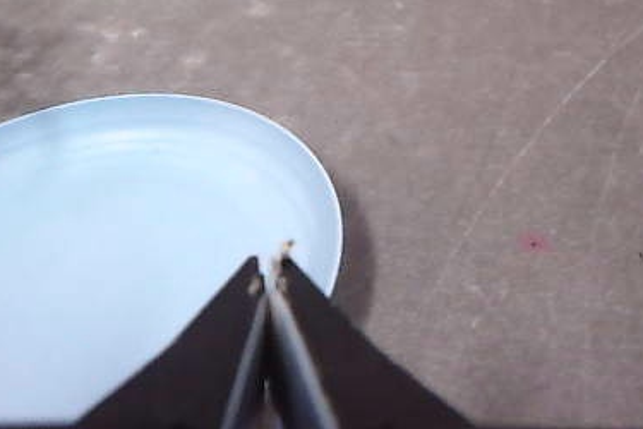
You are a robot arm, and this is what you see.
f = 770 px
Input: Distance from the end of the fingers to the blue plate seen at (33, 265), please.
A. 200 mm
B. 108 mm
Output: A. 200 mm
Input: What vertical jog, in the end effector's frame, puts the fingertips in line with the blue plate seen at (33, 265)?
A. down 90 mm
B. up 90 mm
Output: A. down 90 mm
